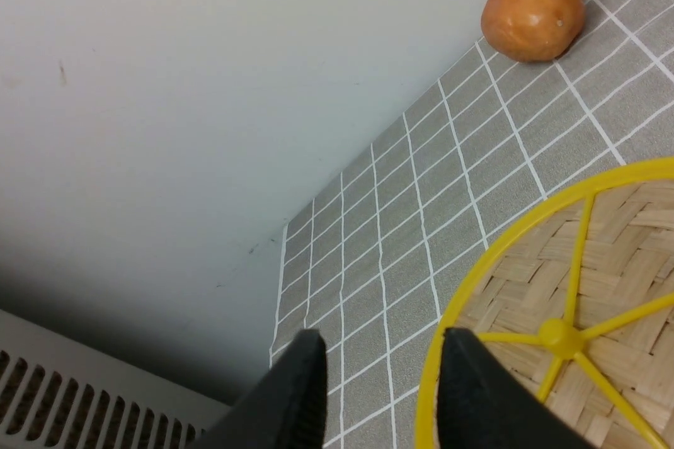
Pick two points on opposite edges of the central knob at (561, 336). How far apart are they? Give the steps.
Real size ≈ 1.4 cm
Opposite edges: (550, 350), (571, 325)
Size in pixels = √((571 - 550)² + (350 - 325)²) = 33 px
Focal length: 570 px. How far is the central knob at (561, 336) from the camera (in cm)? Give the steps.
Distance from the camera = focal length · real size / size in pixels = 570 · 1.4 / 33 = 24.2 cm
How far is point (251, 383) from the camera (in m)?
0.831
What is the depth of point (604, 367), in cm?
22.8
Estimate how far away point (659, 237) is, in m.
0.246
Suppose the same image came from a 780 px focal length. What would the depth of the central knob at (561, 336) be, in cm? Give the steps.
Distance from the camera = focal length · real size / size in pixels = 780 · 1.4 / 33 = 33.1 cm
